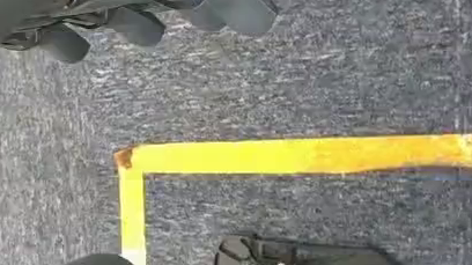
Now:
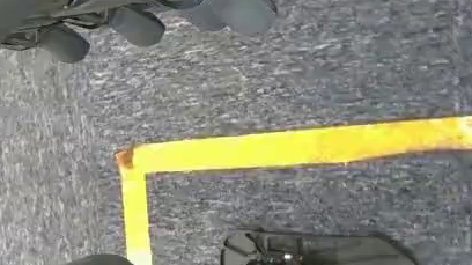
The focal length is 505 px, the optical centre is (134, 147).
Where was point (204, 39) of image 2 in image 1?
[207, 43]
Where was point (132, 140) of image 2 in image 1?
[131, 140]
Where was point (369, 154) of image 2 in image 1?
[367, 166]
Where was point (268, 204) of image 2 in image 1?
[265, 210]
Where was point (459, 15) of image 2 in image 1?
[464, 32]
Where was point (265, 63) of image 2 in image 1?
[268, 69]
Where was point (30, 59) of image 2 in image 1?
[32, 55]
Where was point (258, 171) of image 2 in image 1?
[256, 178]
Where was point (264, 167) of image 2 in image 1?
[262, 173]
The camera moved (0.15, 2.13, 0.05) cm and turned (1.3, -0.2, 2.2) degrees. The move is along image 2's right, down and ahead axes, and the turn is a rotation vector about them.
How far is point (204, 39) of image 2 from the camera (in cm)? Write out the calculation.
Same point in image 1: (207, 43)
Lens distortion: small
Without the rotation = (207, 43) rotated by (-1.3, 0.2, -2.2) degrees = (205, 52)
Shift in y = 52 − 39 = 13 px
Pixels from centre = 52 − 147 = -95 px
Depth = (focal length × move down − pixels from centre × move ahead) / shift = (505 × 2.13 − (-95) × 0.05) / 13 = (1075.65 − (-4.75)) / 13 = 1080.4 / 13 = 83.1 cm
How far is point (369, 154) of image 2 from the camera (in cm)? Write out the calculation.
Same point in image 1: (367, 166)
Lens distortion: small
Without the rotation = (367, 166) rotated by (-1.3, 0.2, -2.2) degrees = (370, 169)
Shift in y = 169 − 154 = 15 px
Pixels from centre = 169 − 147 = 22 px
Depth = (focal length × move down − pixels from centre × move ahead) / shift = (505 × 2.13 − 22 × 0.05) / 15 = (1075.65 − 1.1) / 15 = 1074.55 / 15 = 71.6 cm
